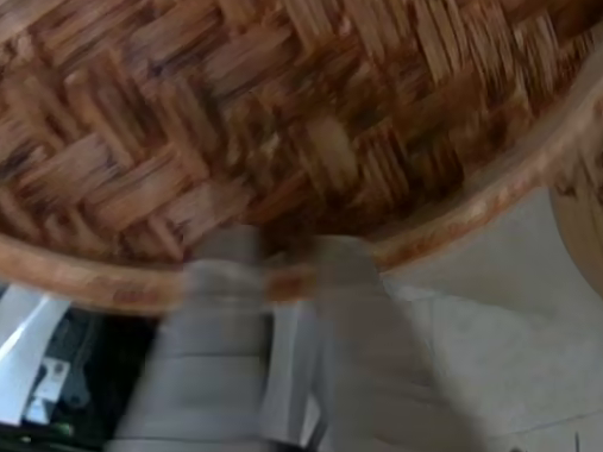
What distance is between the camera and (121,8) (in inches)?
6.59

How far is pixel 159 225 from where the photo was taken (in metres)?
0.167

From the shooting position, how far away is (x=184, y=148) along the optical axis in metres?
0.169

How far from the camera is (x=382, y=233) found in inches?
7.28

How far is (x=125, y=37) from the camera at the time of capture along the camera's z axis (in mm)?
167

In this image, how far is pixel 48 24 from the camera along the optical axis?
0.159 metres

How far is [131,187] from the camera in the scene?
16.6 cm

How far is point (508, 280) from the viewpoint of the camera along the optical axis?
0.423 metres

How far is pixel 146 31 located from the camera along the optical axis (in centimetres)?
17.0
